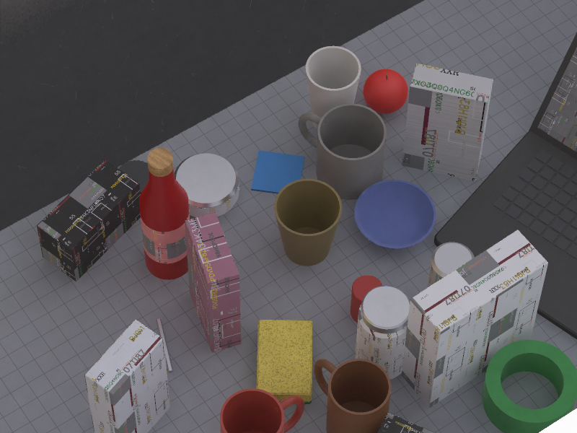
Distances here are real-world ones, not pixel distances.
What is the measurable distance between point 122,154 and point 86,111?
0.164m

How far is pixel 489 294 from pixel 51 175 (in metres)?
0.916

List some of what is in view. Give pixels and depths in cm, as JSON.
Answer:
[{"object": "mug", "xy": [348, 148], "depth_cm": 260.1}]

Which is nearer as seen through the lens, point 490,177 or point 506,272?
point 506,272

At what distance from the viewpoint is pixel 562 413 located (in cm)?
234.7

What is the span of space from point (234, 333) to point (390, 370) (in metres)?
0.197

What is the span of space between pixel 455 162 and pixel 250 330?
0.351m

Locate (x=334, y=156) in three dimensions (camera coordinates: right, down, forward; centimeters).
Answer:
(5.8, -7.6, 248.9)

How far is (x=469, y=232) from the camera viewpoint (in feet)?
8.279

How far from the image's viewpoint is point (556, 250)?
251.1 cm

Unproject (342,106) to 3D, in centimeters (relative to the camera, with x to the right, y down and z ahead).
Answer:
(6.9, -14.1, 252.9)

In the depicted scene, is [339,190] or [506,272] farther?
[339,190]

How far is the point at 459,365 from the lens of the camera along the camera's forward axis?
235.9 centimetres

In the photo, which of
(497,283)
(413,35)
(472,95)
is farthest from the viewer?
(413,35)

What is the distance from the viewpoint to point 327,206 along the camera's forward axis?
2.487 metres

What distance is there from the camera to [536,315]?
2.473 m

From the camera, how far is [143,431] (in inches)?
93.26

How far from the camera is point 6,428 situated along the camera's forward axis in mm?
2385
